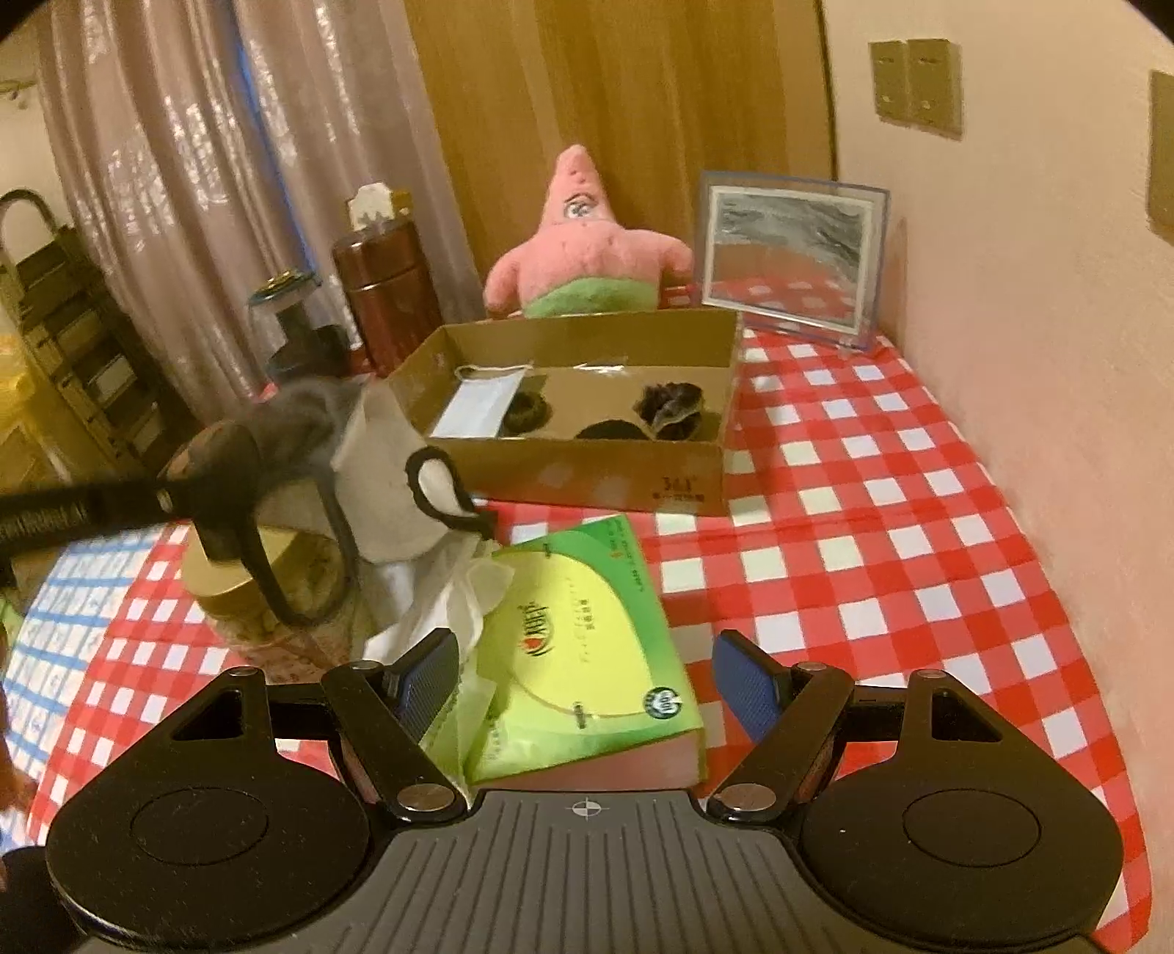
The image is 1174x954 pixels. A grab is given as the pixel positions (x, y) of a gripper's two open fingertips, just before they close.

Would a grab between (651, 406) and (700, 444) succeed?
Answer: Yes

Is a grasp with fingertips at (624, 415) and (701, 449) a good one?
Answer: Yes

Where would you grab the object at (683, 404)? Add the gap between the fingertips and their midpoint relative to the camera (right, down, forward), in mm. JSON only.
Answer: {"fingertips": [[630, 427], [710, 415]], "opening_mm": 69, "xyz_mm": [71, -74, 459]}

